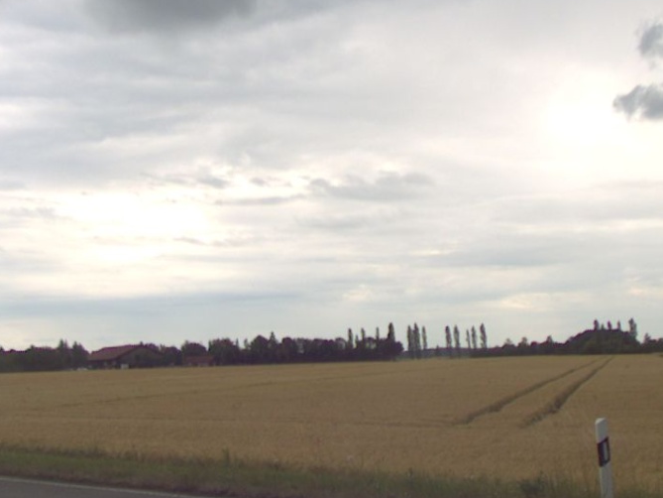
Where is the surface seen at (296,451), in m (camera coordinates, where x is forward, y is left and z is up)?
(19.41, 0.70, -3.93)

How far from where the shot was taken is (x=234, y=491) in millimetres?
12492

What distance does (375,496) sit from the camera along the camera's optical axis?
1140cm

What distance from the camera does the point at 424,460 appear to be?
690 inches

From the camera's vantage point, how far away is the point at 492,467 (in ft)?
54.8

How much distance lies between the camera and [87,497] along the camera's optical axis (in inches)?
502

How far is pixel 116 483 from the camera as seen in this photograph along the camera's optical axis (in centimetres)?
1392

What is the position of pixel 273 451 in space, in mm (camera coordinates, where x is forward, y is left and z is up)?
(19244, 1171, -3896)

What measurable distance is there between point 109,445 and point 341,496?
11.1 meters

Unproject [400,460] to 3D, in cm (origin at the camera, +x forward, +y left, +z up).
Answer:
(1765, -125, -370)

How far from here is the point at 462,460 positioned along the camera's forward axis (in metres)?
17.4

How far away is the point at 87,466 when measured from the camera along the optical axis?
16297 mm

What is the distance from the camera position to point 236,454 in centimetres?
1875
